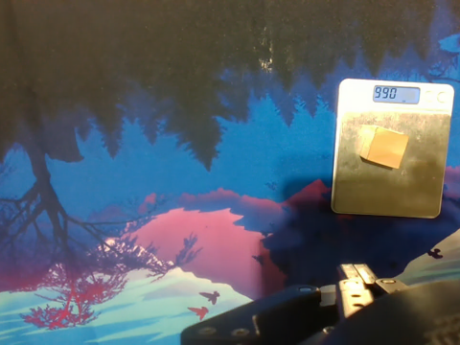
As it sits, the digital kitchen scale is 47 millimetres tall.
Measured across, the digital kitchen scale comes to 105 millimetres.
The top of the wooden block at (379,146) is 48 millimetres above the table.
